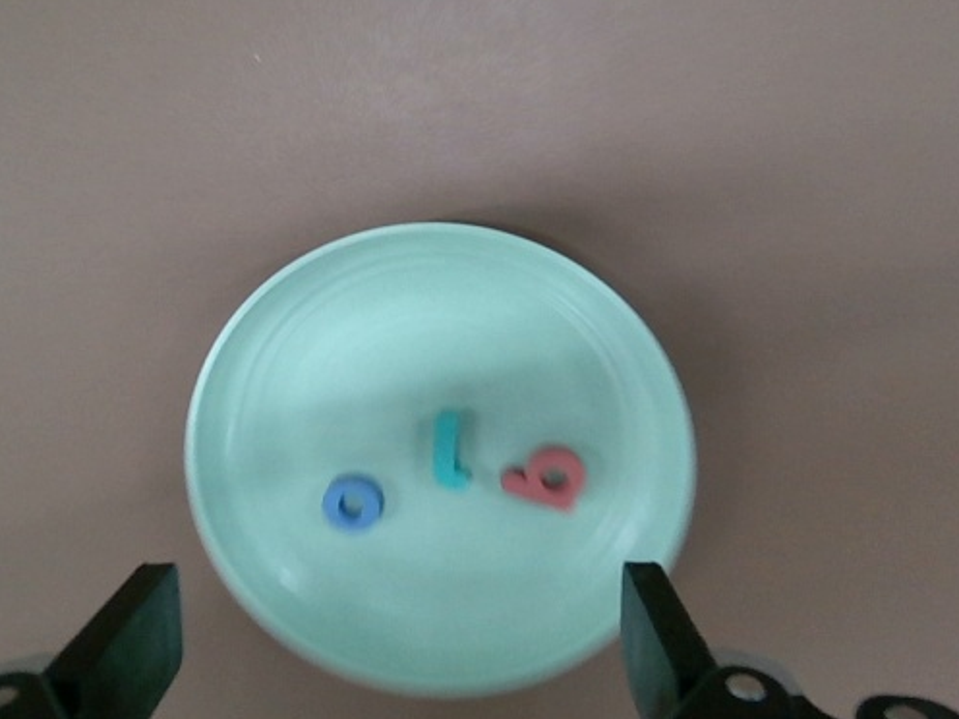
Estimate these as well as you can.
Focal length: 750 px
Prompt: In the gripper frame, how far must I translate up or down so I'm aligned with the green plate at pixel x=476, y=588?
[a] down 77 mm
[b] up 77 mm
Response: [a] down 77 mm

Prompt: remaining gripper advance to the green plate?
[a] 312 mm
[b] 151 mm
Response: [b] 151 mm

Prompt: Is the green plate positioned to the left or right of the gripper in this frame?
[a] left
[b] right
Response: [b] right

